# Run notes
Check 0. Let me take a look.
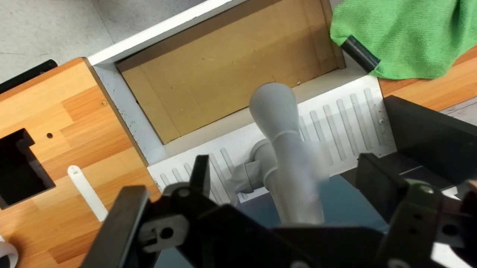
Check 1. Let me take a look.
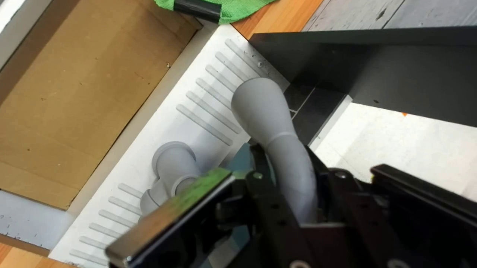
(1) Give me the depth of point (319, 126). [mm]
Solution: 247 mm
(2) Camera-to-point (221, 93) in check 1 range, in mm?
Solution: 322 mm
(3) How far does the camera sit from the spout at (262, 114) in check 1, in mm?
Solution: 166 mm
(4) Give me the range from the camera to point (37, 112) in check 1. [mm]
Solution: 347 mm
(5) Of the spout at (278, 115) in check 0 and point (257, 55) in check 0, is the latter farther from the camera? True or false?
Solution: True
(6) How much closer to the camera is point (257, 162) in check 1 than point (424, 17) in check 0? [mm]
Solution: 159 mm
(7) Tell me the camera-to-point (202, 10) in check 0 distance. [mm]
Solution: 340 mm
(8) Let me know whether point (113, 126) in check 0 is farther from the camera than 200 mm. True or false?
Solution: True
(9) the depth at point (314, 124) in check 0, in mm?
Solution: 367 mm
